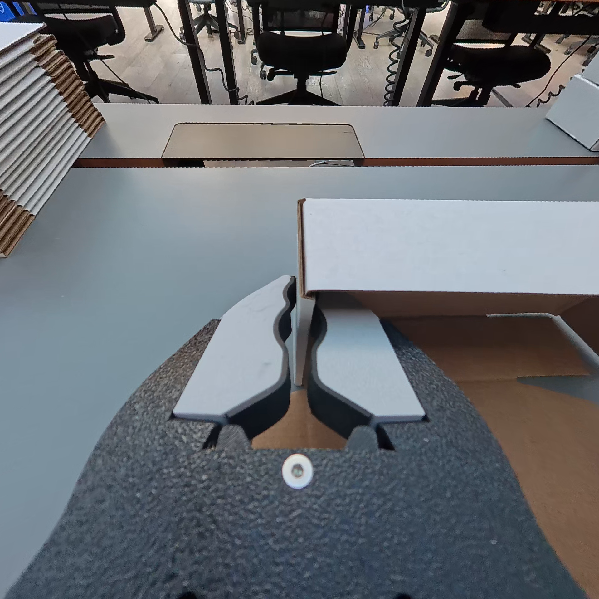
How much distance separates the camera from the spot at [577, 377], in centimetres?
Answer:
17.6
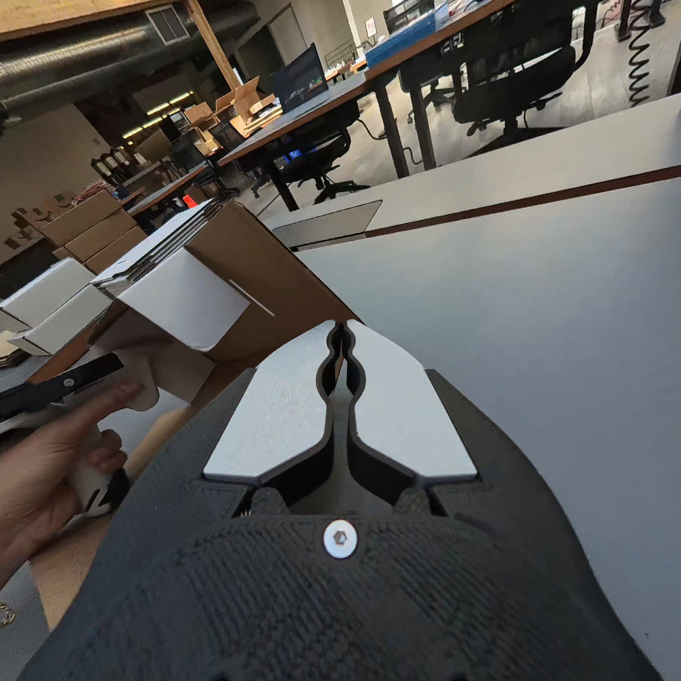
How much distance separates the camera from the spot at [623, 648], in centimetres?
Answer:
4.2
